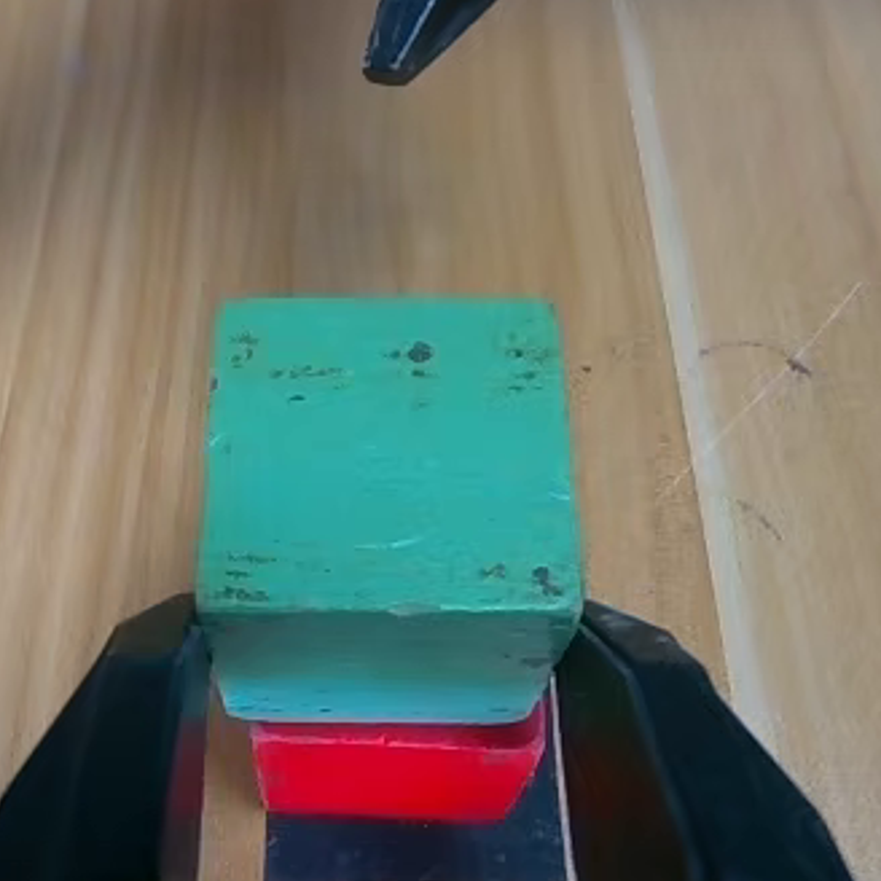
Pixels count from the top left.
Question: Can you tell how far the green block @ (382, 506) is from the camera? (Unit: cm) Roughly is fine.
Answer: 11

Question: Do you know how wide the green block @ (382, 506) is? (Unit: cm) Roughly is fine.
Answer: 4

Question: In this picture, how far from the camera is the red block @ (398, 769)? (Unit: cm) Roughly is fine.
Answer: 15

